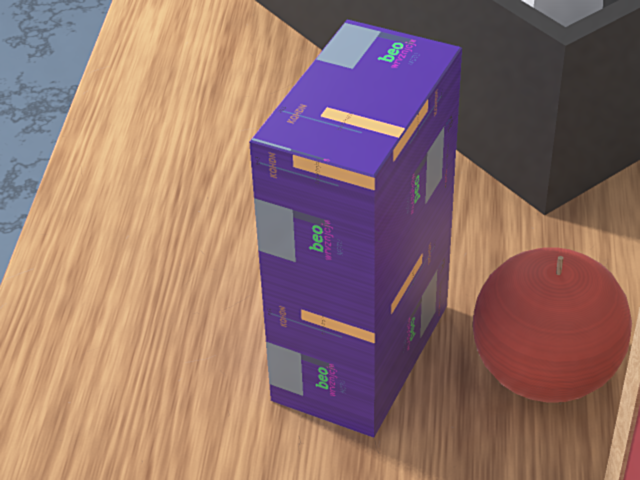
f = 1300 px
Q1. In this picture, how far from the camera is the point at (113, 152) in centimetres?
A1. roughly 81.5cm

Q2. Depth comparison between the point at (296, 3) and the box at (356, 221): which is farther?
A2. the point at (296, 3)

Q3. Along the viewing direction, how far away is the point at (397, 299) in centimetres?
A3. roughly 61.3cm

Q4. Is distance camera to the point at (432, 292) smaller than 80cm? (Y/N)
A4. Y

